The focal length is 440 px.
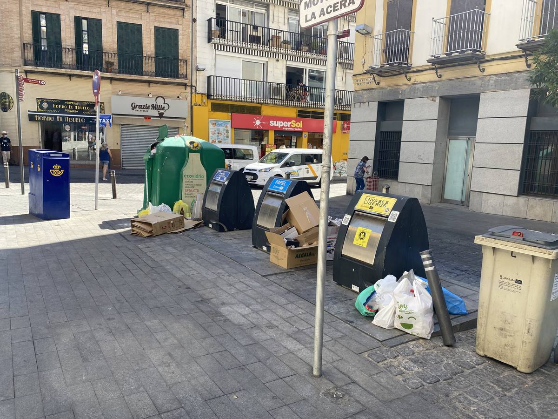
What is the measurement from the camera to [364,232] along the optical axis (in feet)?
18.1

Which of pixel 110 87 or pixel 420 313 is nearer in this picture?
pixel 420 313

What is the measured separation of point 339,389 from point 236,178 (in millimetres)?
6158

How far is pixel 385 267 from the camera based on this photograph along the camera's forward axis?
5.15 metres

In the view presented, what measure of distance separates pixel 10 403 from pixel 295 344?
2.35 meters

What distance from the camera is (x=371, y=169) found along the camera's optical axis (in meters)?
16.9

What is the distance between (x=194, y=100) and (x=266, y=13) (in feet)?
24.9

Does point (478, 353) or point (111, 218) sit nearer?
point (478, 353)

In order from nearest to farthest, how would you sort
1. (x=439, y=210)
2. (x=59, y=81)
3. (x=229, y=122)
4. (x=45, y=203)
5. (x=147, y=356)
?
(x=147, y=356) < (x=45, y=203) < (x=439, y=210) < (x=59, y=81) < (x=229, y=122)

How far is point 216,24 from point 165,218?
68.8 ft

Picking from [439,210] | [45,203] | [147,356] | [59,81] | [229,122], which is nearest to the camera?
[147,356]

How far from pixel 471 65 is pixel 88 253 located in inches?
466

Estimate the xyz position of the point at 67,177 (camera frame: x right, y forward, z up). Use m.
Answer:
(-4.78, 10.02, 0.72)

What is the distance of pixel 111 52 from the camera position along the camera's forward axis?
24.3 metres

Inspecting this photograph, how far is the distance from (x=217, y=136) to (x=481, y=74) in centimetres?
1739

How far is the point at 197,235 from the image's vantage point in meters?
8.78

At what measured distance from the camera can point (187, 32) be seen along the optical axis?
26.0 metres

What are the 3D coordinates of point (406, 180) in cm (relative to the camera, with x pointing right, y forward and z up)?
(445, 1548, 100)

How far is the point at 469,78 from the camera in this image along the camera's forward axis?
13375 mm

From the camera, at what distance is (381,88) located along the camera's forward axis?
16203 millimetres

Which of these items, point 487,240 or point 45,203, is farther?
point 45,203

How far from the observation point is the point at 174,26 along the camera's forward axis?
25.8 meters

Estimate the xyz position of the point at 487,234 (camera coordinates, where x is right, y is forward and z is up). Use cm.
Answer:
(192, 411, -23)
